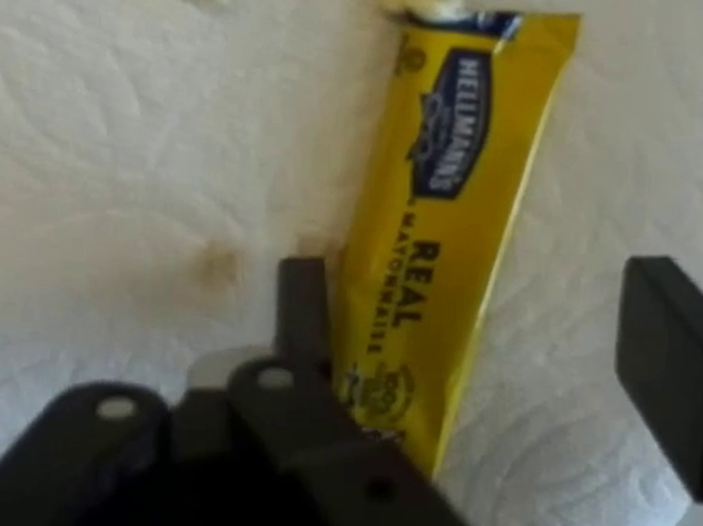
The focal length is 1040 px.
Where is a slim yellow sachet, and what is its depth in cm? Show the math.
Location: (434, 238)
Edge pixels: (357, 198), (504, 245)
Span in the image = √((504 - 357)² + (245 - 198)²) = 154 px
True span ≈ 2.4 cm
Distance = focal length · true span / span in the image = 1040 · 2.4 / 154 = 16.2 cm
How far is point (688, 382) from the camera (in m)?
0.141
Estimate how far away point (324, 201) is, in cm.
15.7
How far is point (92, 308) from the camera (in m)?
0.164
